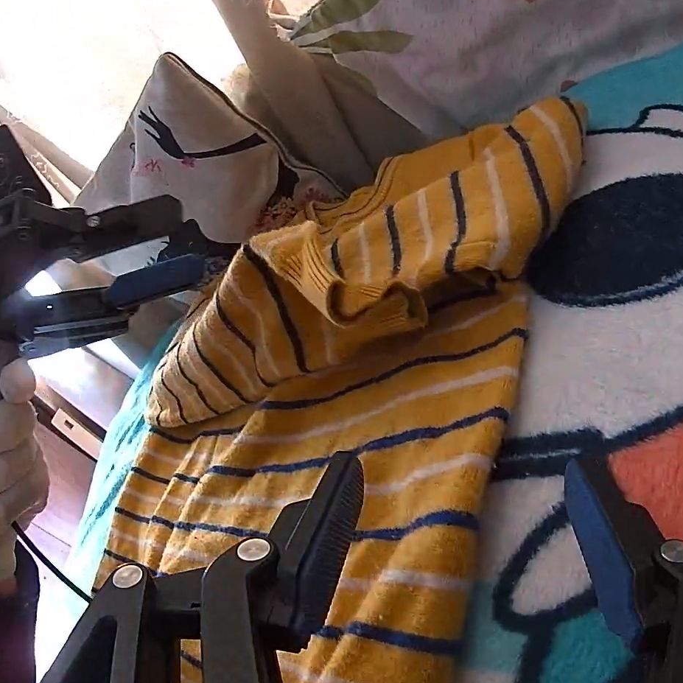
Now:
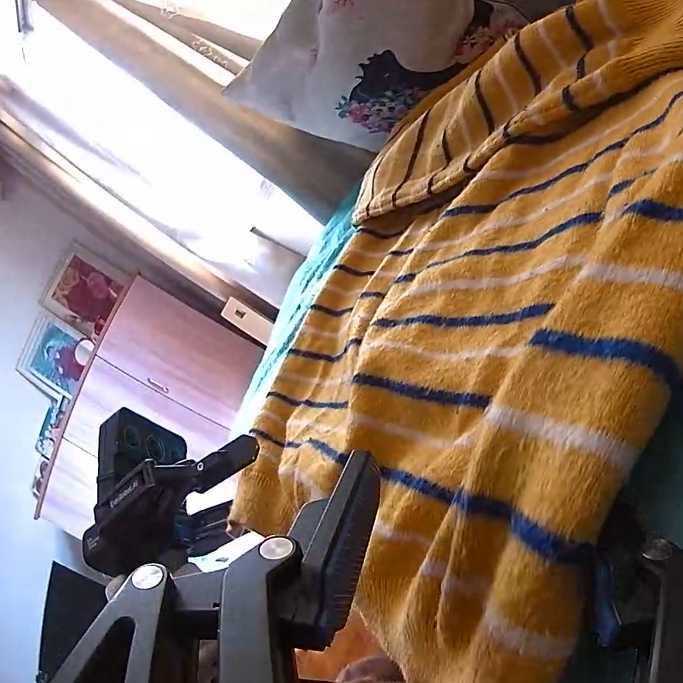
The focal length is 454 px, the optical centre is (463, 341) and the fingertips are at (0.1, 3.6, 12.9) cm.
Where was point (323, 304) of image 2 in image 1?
[125, 507]
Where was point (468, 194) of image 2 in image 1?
[229, 456]
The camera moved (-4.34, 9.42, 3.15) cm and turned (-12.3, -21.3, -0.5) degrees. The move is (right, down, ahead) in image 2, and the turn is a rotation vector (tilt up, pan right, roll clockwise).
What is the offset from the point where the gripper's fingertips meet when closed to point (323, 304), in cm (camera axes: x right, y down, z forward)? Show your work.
In image 1: (125, 507)
Lens distortion: too large to triangulate
Depth ≈ 36.1 cm
Right of the camera ≈ -11.5 cm
Down from the camera ≈ -3.0 cm
From the fingertips = (right, down, depth) − fingertips = (-11.5, -3.0, 36.1) − (0.1, 3.6, 12.9) = (-11.6, -6.6, 23.2) cm
Is that point where the fingertips would close? no
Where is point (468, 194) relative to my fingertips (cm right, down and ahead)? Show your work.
In image 1: (229, 456)
Lens distortion: too large to triangulate
Depth ≈ 25.0 cm
Right of the camera ≈ 0.3 cm
Down from the camera ≈ -8.4 cm
From the fingertips = (right, down, depth) − fingertips = (0.3, -8.4, 25.0) − (0.1, 3.6, 12.9) = (0.2, -12.0, 12.1) cm
Is that point where the fingertips would close? no
